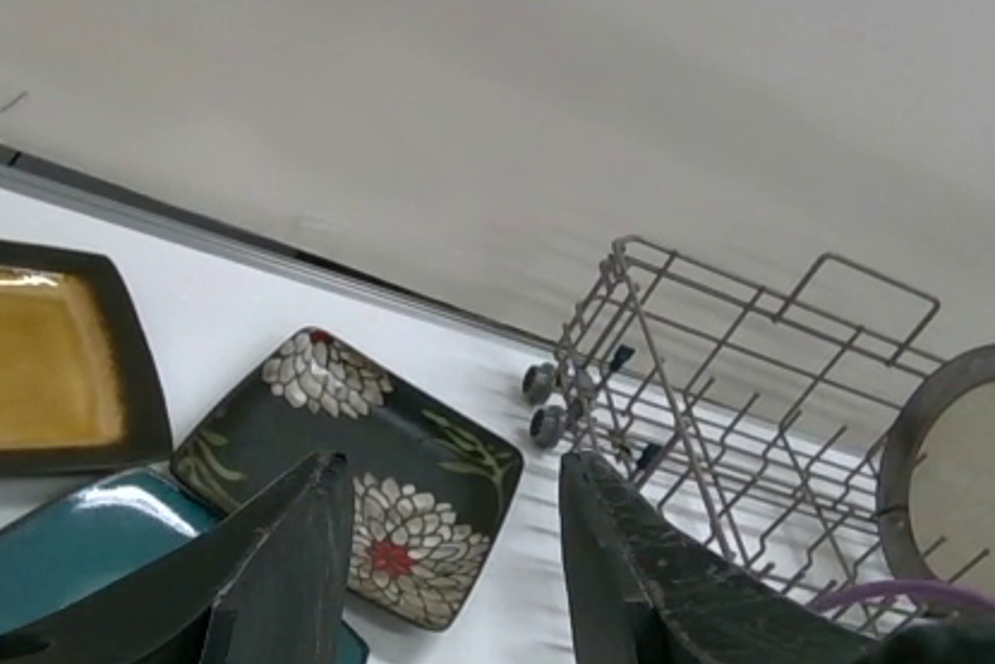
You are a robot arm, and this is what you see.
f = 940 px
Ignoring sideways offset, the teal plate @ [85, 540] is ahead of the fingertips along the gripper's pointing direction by 14 cm.
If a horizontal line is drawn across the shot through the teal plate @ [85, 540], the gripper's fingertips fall above it.
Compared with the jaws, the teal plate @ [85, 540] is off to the left.
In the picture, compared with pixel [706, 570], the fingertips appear higher.
